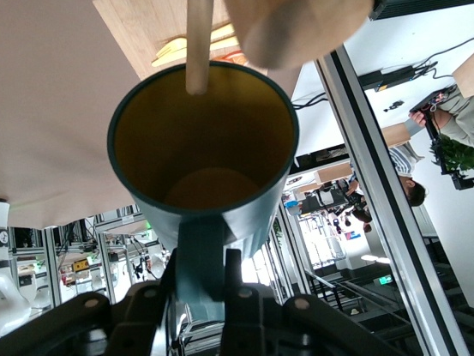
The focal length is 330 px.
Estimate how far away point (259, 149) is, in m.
0.19
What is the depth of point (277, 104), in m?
0.16
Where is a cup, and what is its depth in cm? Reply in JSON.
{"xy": [203, 162], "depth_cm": 20.9}
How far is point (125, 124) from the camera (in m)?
0.16
